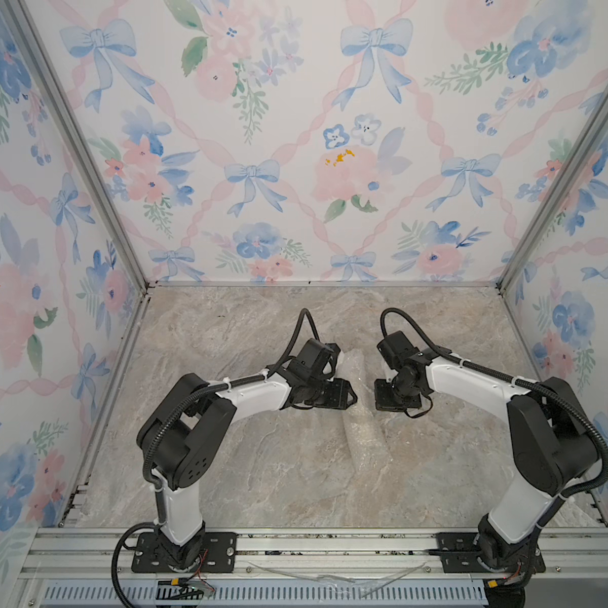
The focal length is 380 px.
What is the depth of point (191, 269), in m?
1.220
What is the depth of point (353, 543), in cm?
77.5
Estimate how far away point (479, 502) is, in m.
0.820
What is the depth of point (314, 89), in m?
0.834
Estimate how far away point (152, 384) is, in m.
0.998
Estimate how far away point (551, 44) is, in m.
0.763
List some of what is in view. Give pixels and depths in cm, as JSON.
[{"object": "aluminium base rail frame", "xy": [54, 556], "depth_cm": 76.5}]
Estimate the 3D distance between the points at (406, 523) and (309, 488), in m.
0.213
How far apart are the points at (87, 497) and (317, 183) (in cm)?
92.0
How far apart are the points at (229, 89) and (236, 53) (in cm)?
6.9
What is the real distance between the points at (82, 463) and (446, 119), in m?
1.186
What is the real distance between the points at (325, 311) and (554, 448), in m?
0.751
